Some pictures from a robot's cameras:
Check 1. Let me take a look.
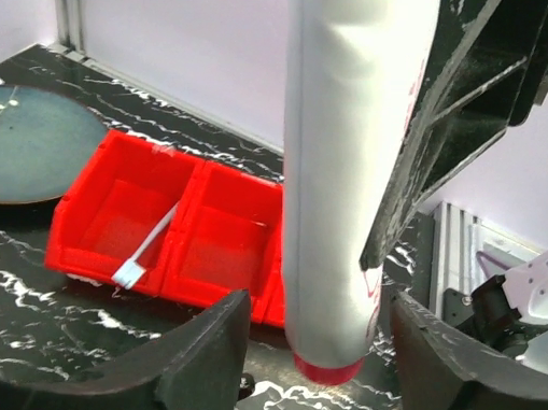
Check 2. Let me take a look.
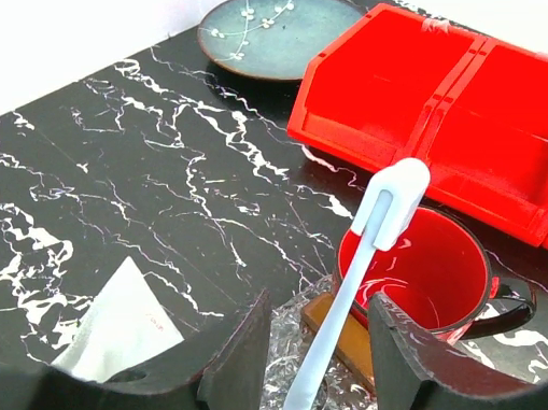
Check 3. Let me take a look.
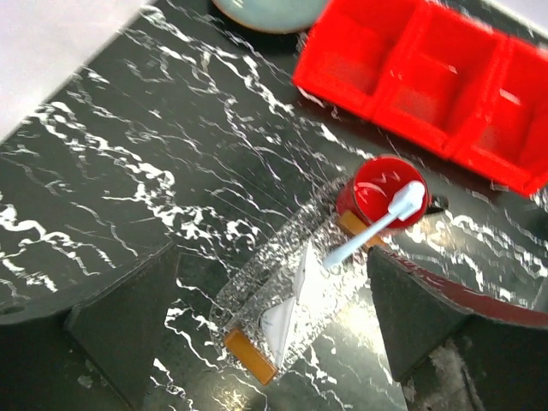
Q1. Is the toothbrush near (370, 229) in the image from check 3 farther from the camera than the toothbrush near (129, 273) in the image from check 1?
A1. no

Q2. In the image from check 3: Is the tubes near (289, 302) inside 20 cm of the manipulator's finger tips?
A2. yes

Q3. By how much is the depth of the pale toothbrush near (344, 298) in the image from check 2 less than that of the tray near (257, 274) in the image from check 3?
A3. 25.0 cm

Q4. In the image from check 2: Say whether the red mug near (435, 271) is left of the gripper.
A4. no

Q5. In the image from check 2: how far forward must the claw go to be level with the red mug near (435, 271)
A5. 9.2 cm

